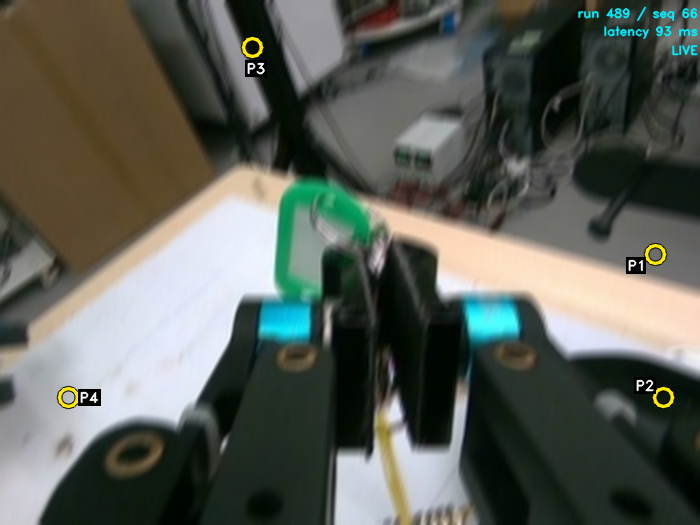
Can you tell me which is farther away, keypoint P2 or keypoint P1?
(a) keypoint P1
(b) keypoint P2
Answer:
a
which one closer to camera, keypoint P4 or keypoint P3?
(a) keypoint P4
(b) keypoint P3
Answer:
a
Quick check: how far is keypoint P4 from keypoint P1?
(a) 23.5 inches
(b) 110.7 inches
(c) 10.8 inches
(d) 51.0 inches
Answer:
d
